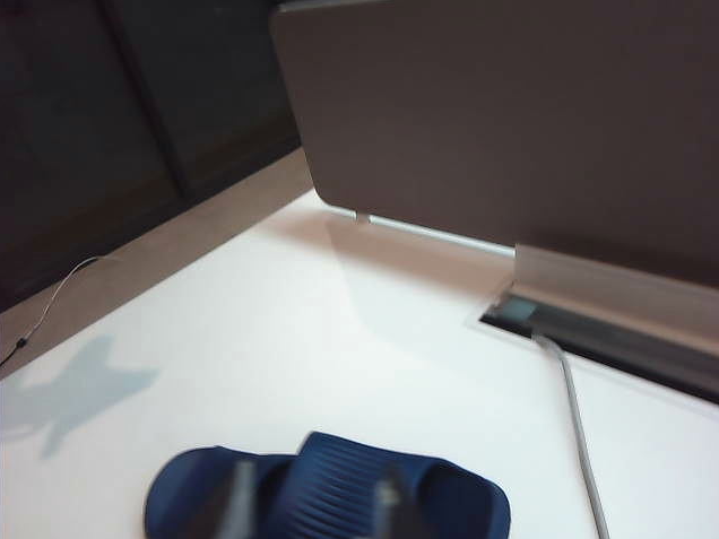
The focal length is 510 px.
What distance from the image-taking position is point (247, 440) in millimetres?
550

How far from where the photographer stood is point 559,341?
1.891 ft

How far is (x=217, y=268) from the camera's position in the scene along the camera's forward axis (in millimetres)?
873

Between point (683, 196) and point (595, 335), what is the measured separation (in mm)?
170

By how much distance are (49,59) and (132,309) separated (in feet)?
7.673

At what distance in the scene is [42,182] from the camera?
2.644 meters

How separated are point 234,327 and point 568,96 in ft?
1.661

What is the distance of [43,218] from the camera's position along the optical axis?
2.680 m

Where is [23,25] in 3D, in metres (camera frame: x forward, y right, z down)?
(2.410, -1.574, -1.143)

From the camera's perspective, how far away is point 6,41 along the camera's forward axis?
2377 mm

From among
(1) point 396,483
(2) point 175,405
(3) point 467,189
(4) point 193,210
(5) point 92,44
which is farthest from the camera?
(4) point 193,210

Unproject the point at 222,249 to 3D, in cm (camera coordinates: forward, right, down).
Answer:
(92.6, -24.6, -3.7)

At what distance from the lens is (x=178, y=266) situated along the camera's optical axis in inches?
101.25

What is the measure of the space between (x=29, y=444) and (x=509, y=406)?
550 millimetres

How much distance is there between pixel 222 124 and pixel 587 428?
3217mm

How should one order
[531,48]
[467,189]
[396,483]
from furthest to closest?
[467,189] > [531,48] > [396,483]

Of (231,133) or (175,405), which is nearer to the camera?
(175,405)

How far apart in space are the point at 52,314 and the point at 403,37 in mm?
2376

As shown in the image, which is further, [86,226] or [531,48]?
[86,226]

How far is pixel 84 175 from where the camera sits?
278.4 centimetres

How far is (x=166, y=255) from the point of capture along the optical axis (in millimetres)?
2691

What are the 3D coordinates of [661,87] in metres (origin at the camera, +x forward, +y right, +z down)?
(0.466, 0.275, -0.165)

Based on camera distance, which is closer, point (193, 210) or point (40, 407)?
point (40, 407)
